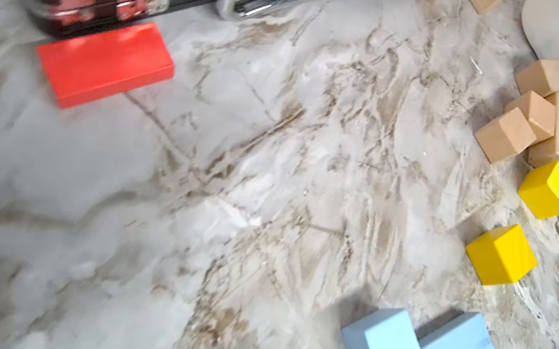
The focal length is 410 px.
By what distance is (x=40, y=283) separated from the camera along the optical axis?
21.9 cm

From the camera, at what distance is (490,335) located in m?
0.283

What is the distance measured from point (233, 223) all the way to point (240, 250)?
15 mm

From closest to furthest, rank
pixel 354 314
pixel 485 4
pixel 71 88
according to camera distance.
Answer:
1. pixel 71 88
2. pixel 354 314
3. pixel 485 4

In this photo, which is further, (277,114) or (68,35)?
(277,114)

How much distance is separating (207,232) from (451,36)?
262 millimetres

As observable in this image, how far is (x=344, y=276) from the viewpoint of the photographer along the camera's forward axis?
26.2 cm

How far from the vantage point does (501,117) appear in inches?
12.22

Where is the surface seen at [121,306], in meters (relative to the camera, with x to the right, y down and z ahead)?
(-0.075, 0.060, 0.226)

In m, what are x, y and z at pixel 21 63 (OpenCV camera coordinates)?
(-0.133, -0.056, 0.241)

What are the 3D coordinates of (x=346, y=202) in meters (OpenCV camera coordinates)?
(0.046, 0.017, 0.276)

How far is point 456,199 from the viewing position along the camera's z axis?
30.3 cm

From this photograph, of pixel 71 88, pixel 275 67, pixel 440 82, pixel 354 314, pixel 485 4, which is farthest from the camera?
pixel 485 4

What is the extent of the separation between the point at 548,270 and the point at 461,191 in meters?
0.098

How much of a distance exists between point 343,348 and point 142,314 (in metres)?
0.112

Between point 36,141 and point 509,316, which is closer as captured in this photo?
point 36,141

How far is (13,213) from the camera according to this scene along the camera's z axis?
223 millimetres

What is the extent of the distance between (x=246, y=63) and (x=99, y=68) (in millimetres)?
86

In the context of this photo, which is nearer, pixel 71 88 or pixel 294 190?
pixel 71 88

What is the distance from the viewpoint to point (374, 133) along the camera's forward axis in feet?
0.970

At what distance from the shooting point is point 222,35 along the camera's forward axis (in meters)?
0.280

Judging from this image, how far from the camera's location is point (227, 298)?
24.0 cm

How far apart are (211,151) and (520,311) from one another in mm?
247
